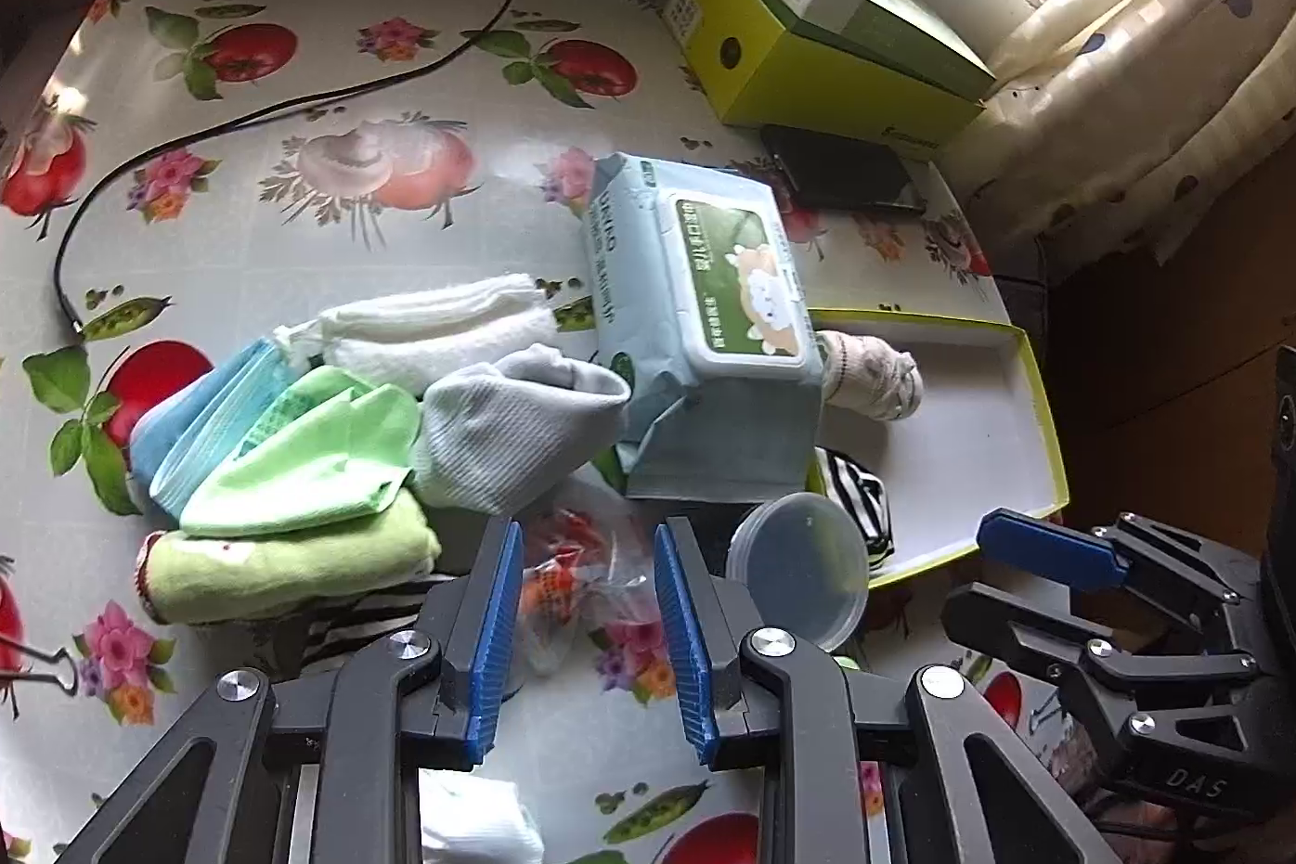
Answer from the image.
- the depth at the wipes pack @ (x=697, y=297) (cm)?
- 24 centimeters
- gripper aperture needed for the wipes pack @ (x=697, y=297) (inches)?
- 4 inches
